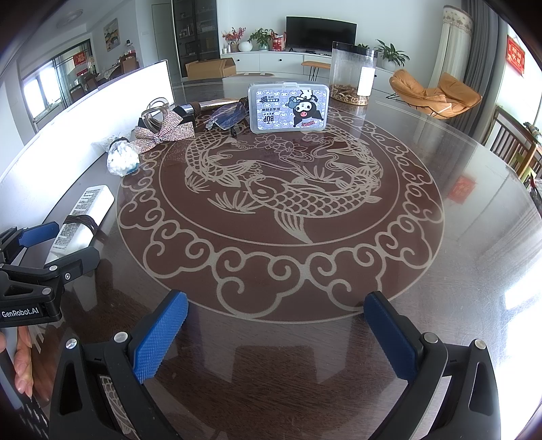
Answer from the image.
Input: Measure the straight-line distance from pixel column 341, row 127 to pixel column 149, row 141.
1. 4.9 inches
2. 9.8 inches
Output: 2
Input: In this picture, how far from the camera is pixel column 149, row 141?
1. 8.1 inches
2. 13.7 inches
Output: 1
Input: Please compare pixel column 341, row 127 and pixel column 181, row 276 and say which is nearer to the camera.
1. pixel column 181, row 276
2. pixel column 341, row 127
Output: 1
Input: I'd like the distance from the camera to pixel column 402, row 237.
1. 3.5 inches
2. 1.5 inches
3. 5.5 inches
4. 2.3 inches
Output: 3
